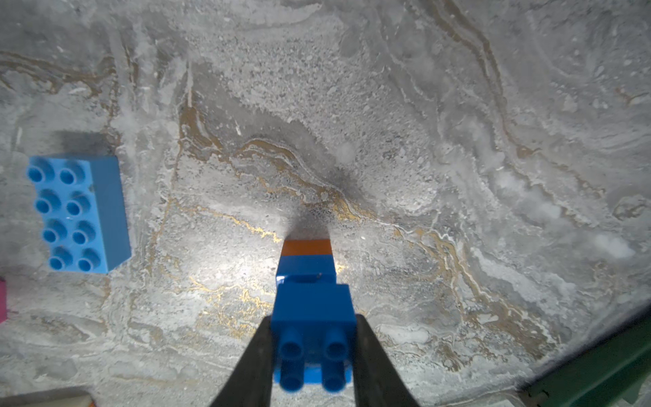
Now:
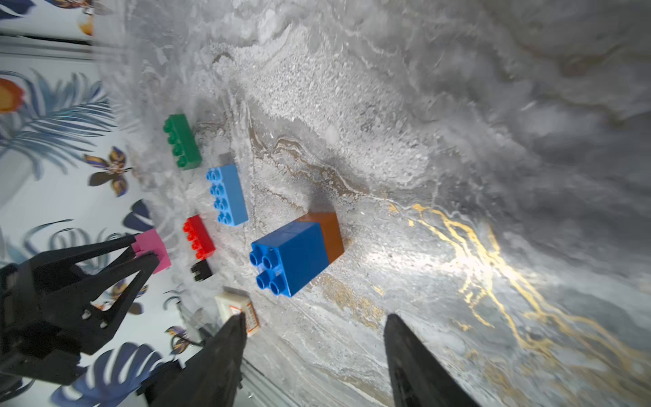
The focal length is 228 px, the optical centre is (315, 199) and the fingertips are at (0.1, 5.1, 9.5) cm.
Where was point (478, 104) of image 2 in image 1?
[476, 160]
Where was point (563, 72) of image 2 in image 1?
[517, 154]
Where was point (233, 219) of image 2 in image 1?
[107, 259]
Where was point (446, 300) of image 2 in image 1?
[423, 304]
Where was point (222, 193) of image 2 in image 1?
[85, 211]
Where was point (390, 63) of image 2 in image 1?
[426, 106]
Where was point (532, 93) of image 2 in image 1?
[503, 161]
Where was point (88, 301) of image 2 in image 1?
out of view
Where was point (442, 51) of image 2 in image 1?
[465, 114]
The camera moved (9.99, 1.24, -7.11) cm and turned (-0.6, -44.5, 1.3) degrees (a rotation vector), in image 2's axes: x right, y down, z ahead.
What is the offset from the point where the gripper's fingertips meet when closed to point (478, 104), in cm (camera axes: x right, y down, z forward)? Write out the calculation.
In image 1: (476, 160)
Lens distortion: small
With the camera's turn undone = (476, 160) rotated by (0.6, 44.5, -1.3) degrees = (1570, -11)
Disparity in x = 1570 − 478 = 1092 px
Pixels from centre = 1570 − 315 = 1255 px
Depth = (focal length × move right − pixels from centre × move ahead) ÷ disparity = (228 × 9.99 − 1255 × (-7.11)) ÷ 1092 = (2277.72 − (-8923.05)) ÷ 1092 = 11200.77 ÷ 1092 = 10.3 cm
Right of the camera ≈ 7.4 cm
Down from the camera ≈ -4.0 cm
Offset = (right, down, depth) − fingertips = (7.4, -4.0, 10.3) − (0.1, 5.1, 9.5) = (7.3, -9.1, 0.8) cm
Would the fingertips close on that exact spot? no
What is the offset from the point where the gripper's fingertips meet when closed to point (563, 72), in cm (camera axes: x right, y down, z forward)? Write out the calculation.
In image 1: (517, 154)
Lens distortion: small
With the camera's turn undone = (517, 154) rotated by (0.6, 44.5, -1.3) degrees = (3606, -371)
Disparity in x = 3606 − 563 = 3043 px
Pixels from centre = 3606 − 315 = 3291 px
Depth = (focal length × move right − pixels from centre × move ahead) ÷ disparity = (228 × 9.99 − 3291 × (-7.11)) ÷ 3043 = (2277.72 − (-23399.01)) ÷ 3043 = 25676.73 ÷ 3043 = 8.4 cm
Right of the camera ≈ 9.1 cm
Down from the camera ≈ -4.4 cm
Offset = (right, down, depth) − fingertips = (9.1, -4.4, 8.4) − (0.1, 5.1, 9.5) = (9.0, -9.5, -1.1) cm
Would the fingertips close on that exact spot? no
